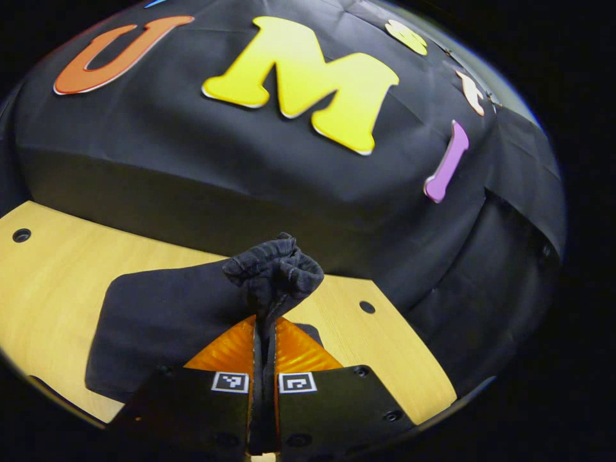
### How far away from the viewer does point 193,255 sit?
Approximately 34.1 centimetres.

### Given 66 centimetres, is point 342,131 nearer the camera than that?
yes

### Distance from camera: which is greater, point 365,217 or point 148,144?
Point 365,217, by depth.

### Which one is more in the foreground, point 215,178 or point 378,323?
The closer one is point 215,178.

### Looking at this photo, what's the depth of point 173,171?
Looks like 25.2 centimetres.

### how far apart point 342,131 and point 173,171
Around 30.4 centimetres.

